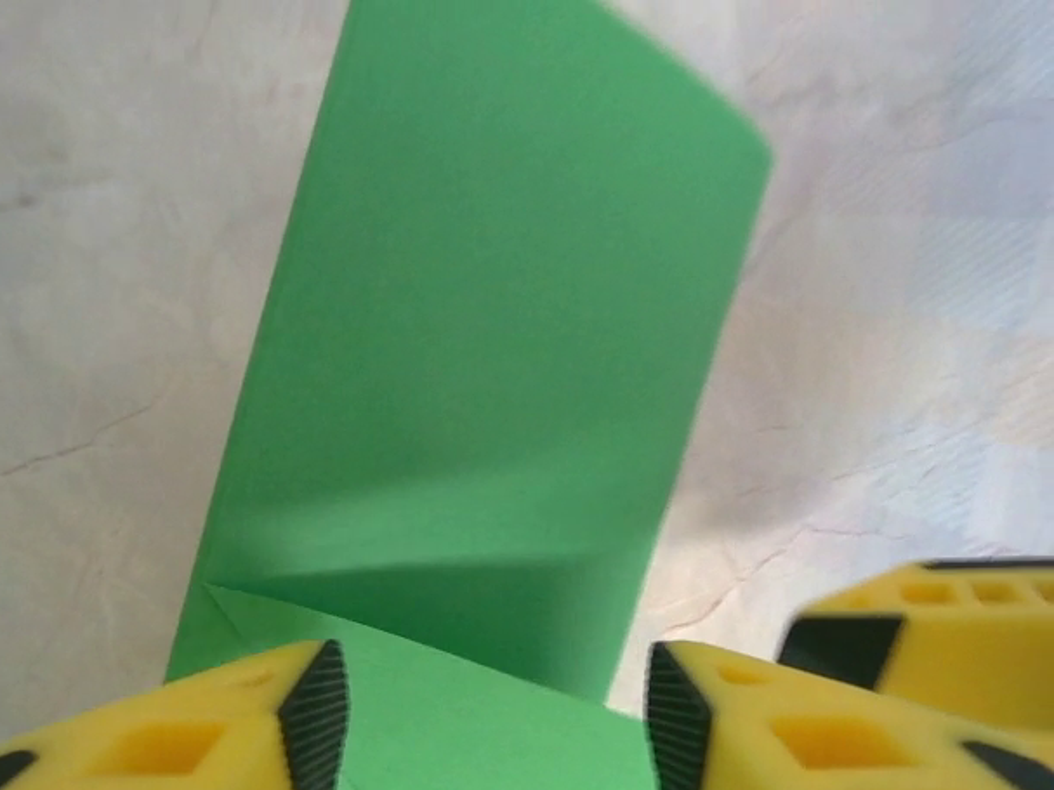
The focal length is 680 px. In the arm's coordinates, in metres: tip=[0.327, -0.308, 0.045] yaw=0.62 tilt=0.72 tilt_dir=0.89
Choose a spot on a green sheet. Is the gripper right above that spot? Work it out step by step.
Green sheet: at (527, 198)
Going straight down, the gripper lands at: (387, 598)
Error right in the image ≈ 0.028 m
Error up in the image ≈ 0.063 m
Image right, in the arm's axes = (cos(yaw), sin(yaw)) = (cos(0.62), sin(0.62)) = (0.814, 0.581)
Image up, in the arm's axes = (-sin(yaw), cos(yaw)) = (-0.581, 0.814)
Move = error right × image right + error up × image up = 0.028 × (0.814, 0.581) + 0.063 × (-0.581, 0.814) = (-0.014, 0.068) m
Target = tip + move = (0.327, -0.308) + (-0.014, 0.068) = (0.313, -0.240) m
Distance to move = √((-0.014)² + 0.068²) = 0.069 m
Lined up (within 0.02 m)? 0.069 ≥ 0.02, so no
